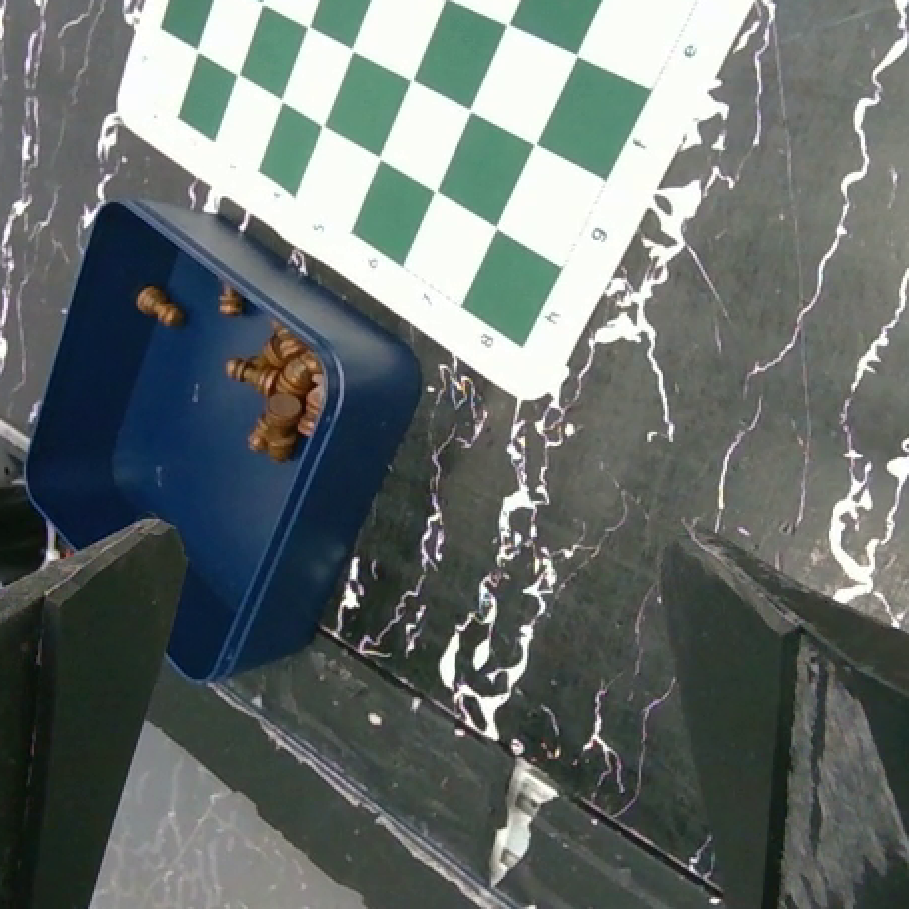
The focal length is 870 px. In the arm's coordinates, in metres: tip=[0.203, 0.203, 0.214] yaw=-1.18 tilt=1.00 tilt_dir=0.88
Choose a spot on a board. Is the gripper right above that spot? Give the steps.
Board: pixel (430, 100)
Where the gripper would land: (761, 469)
Error right in the picture ≈ -0.141 m
Error up in the picture ≈ 0.159 m
Picture right, in the arm's axes = (cos(yaw), sin(yaw)) = (cos(-1.18), sin(-1.18)) = (0.381, -0.925)
Picture up, in the arm's axes = (-sin(yaw), cos(yaw)) = (0.925, 0.381)
Move = error right · picture right + error up · picture up = -0.141 · (0.381, -0.925) + 0.159 · (0.925, 0.381) = (0.093, 0.191) m
New position = tip + move = (0.203, 0.203) + (0.093, 0.191) = (0.296, 0.394) m
Length of the move = √(0.093² + 0.191²) = 0.212 m
Lined up (within 0.02 m)? 0.212 ≥ 0.02, so no
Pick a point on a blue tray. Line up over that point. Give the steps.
Blue tray: pixel (136, 450)
Where the gripper would land: (761, 469)
Error right in the picture ≈ -0.363 m
Error up in the picture ≈ -0.001 m
Picture right, in the arm's axes = (cos(yaw), sin(yaw)) = (cos(-1.18), sin(-1.18)) = (0.381, -0.925)
Picture up, in the arm's axes = (-sin(yaw), cos(yaw)) = (0.925, 0.381)
Move = error right · picture right + error up · picture up = -0.363 · (0.381, -0.925) + (-0.001) · (0.925, 0.381) = (-0.139, 0.335) m
New position = tip + move = (0.203, 0.203) + (-0.139, 0.335) = (0.064, 0.538) m
Length of the move = √((-0.139)² + 0.335²) = 0.363 m
Lined up already (within 0.02 m)? 0.363 ≥ 0.02, so no
